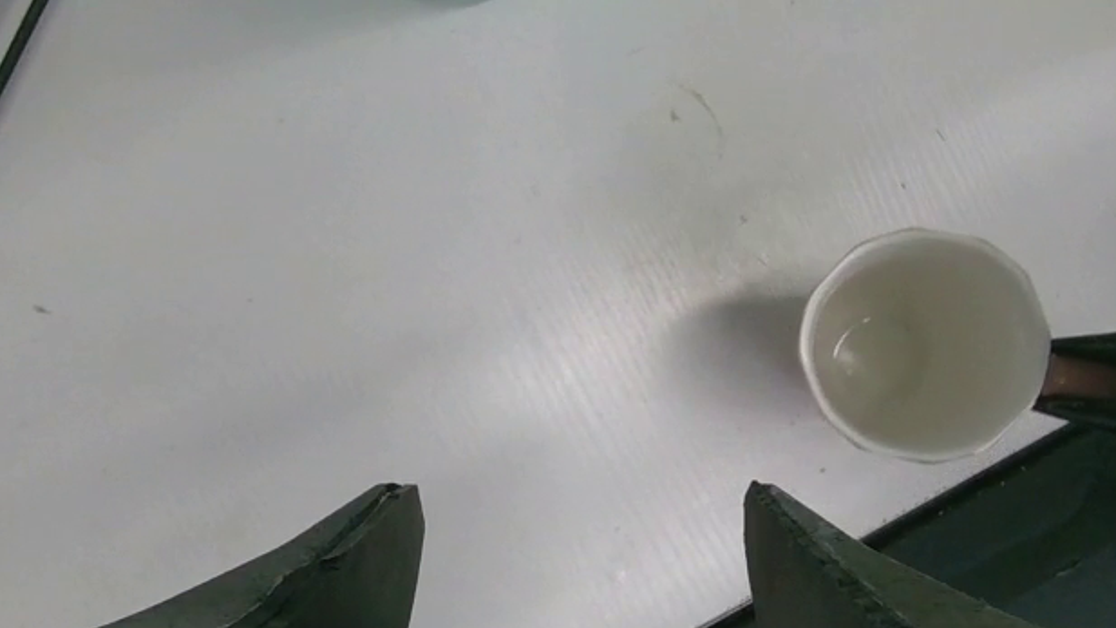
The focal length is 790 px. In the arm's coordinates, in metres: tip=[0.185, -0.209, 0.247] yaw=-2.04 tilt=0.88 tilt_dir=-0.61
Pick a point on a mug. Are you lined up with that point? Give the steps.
Mug: at (926, 339)
Where the gripper would land, going straight down: (511, 443)
Offset right in the picture ~ 0.163 m
Offset up in the picture ~ 0.045 m
Picture right, in the arm's axes = (cos(yaw), sin(yaw)) = (cos(-2.04), sin(-2.04)) = (-0.452, -0.892)
Picture up, in the arm's axes = (-sin(yaw), cos(yaw)) = (0.892, -0.452)
Move = offset right * picture right + offset up * picture up = 0.163 * (-0.452, -0.892) + 0.045 * (0.892, -0.452) = (-0.034, -0.166) m
New position = tip + move = (0.185, -0.209) + (-0.034, -0.166) = (0.151, -0.375) m
Length of the move = sqrt((-0.034)**2 + (-0.166)**2) = 0.169 m
Lined up (within 0.02 m)? 0.169 >= 0.02, so no
